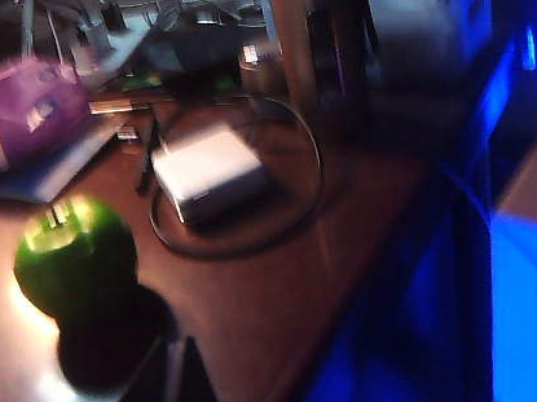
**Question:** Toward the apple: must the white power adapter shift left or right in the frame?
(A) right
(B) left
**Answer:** (B) left

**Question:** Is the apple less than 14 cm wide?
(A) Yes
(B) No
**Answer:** (A) Yes

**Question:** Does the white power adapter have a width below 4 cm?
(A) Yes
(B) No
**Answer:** (B) No

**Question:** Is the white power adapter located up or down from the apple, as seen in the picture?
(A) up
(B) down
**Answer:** (A) up

